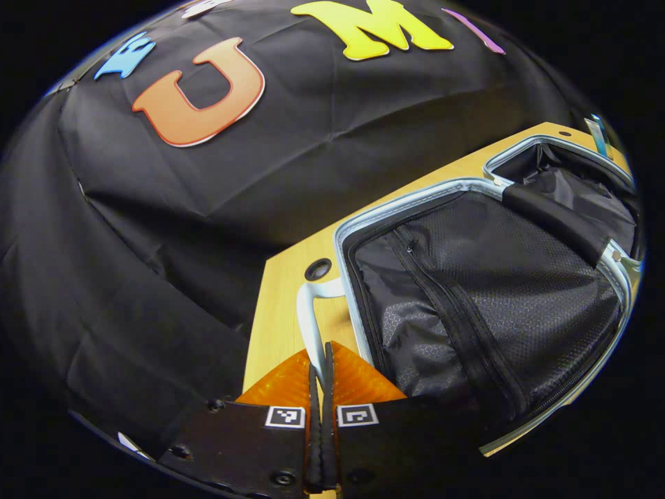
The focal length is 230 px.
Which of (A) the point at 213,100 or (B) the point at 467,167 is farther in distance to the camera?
(B) the point at 467,167

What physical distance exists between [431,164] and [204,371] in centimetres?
75.3

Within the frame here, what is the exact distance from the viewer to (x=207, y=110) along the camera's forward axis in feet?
0.962

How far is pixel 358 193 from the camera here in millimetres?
426

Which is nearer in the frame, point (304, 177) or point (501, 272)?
point (501, 272)

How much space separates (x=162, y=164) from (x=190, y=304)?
35.5 centimetres

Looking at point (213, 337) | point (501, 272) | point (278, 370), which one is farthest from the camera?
point (213, 337)

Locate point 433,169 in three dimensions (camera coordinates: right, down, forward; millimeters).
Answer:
(224, -199, 417)

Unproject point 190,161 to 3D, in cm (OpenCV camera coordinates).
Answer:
(-28.1, -20.3, 33.9)

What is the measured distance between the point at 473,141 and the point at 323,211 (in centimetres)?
41.7

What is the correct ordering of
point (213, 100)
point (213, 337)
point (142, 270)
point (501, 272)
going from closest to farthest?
point (501, 272) → point (213, 100) → point (142, 270) → point (213, 337)

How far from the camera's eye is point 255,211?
0.416m

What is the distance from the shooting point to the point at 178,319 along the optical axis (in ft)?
1.232

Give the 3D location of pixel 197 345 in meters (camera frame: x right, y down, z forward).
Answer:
(-0.308, 0.251, 0.390)

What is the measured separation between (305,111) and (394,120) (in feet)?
0.566

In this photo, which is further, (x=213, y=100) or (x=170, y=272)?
(x=170, y=272)

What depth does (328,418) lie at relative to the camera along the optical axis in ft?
0.204

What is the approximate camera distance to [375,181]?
0.418 metres

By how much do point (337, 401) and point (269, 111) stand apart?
1.501 feet

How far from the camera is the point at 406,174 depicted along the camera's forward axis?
416mm

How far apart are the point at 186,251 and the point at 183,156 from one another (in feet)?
0.789

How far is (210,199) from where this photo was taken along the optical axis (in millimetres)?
386

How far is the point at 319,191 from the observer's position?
0.415m
